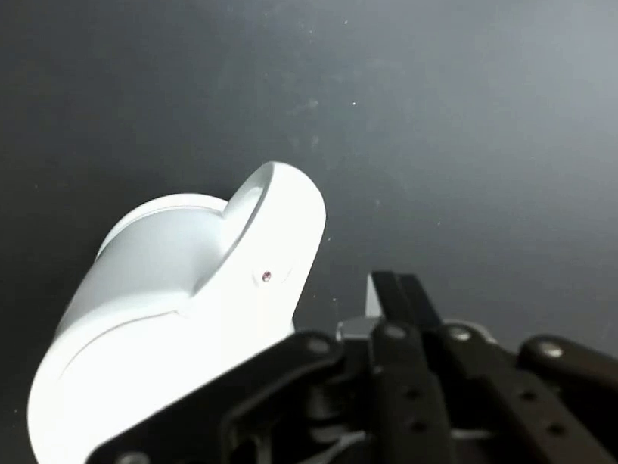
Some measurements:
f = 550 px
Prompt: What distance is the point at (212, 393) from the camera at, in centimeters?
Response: Roughly 10.2 cm.

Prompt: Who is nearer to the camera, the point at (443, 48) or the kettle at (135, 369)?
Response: The closer one is the kettle at (135, 369).

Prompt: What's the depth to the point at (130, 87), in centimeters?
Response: Roughly 36.7 cm.

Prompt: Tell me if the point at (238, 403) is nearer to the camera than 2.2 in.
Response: nope

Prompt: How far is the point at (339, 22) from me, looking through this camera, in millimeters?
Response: Maybe 377 mm.

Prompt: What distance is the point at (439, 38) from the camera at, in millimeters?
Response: Somewhere near 392 mm.

